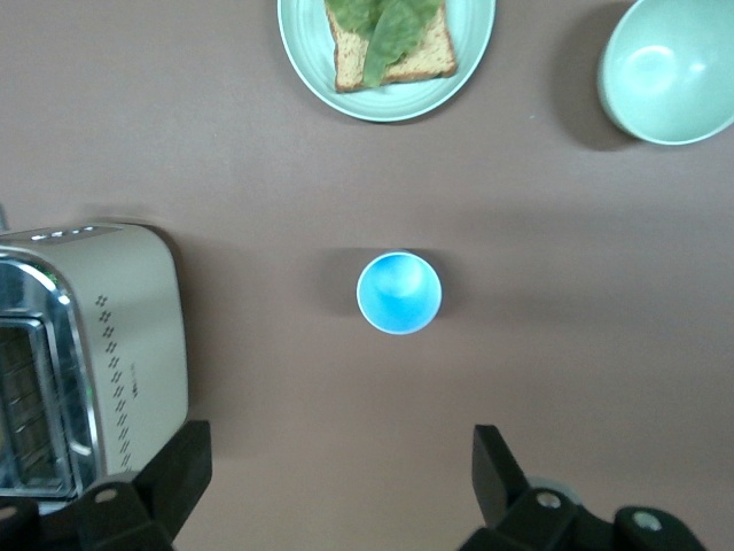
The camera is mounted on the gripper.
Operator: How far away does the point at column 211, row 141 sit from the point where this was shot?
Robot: 460 mm.
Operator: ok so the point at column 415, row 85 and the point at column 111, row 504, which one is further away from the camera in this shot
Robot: The point at column 415, row 85.
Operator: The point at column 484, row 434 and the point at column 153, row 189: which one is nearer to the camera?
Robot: The point at column 484, row 434.
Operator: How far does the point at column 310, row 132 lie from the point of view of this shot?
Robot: 454 mm.
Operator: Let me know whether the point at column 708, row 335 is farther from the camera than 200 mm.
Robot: Yes.
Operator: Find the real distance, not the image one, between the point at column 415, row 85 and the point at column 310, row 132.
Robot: 115 mm.
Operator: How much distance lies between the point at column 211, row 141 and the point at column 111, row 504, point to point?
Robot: 422 mm.
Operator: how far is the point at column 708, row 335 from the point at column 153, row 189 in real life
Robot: 628 mm.
